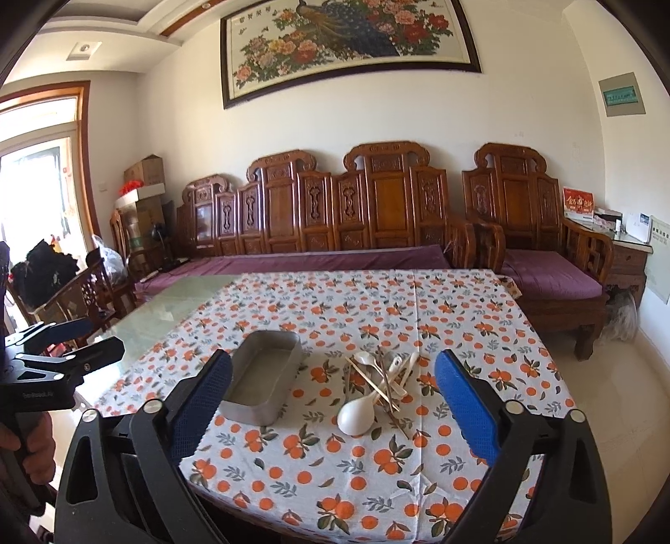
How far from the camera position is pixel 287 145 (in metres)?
1.531

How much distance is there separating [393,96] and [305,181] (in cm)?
78.8

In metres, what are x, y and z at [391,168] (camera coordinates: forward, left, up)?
(1.389, -0.342, 0.672)

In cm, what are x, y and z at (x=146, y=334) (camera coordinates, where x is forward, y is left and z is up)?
(65.6, 59.9, -16.7)

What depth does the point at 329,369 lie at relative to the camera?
48.0cm

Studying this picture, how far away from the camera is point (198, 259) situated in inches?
72.61

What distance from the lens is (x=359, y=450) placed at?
309mm

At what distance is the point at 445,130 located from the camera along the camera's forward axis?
1.246 m

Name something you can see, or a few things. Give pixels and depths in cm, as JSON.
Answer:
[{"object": "wooden sofa", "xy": [335, 209], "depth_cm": 153.1}, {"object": "big white spoon", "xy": [356, 414], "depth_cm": 34.0}, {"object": "orange-patterned cloth", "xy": [377, 301], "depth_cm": 70.4}]

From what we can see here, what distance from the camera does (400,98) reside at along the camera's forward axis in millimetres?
1237

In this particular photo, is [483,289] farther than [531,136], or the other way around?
[531,136]

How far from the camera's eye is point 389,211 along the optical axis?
1443 millimetres

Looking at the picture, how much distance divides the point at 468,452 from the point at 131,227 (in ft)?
7.966

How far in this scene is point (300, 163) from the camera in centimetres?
152.7

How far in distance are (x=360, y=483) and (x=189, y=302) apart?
833mm

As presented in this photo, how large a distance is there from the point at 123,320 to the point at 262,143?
141.5 centimetres

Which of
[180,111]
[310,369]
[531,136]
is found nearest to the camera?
[310,369]

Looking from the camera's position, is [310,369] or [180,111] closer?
[310,369]
